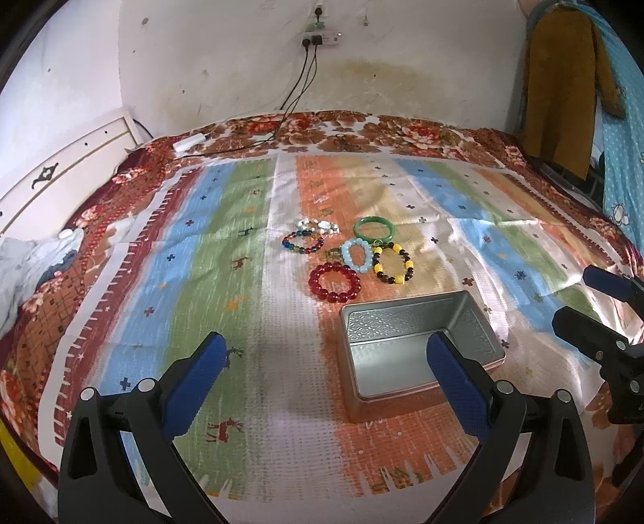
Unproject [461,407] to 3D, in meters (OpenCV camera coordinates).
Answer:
(0.049, 0.051, 0.069)

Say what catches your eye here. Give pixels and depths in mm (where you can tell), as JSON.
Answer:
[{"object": "headboard", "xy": [68, 169]}, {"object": "wall socket", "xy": [326, 36]}, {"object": "bed", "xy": [133, 282], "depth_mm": 312}, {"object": "striped cloth", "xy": [226, 225], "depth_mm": 429}]

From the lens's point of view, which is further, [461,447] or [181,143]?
[181,143]

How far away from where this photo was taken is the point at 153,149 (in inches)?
29.90

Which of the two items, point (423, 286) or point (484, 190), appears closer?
point (423, 286)

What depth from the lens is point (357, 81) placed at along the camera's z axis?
0.863 m

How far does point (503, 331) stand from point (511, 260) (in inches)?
7.62

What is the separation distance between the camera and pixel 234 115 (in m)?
0.907

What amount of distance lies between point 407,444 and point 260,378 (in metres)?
0.154

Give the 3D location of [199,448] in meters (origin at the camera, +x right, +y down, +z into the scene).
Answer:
(-0.115, 0.164, 0.156)

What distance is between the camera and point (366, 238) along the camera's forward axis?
408mm

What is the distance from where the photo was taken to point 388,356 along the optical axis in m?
0.247

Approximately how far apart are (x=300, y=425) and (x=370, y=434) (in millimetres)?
63

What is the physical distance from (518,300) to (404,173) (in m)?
0.473

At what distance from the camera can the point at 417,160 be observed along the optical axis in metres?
0.750

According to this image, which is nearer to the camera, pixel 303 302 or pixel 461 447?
pixel 461 447

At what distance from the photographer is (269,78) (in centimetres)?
81.5

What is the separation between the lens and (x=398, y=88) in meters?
0.889
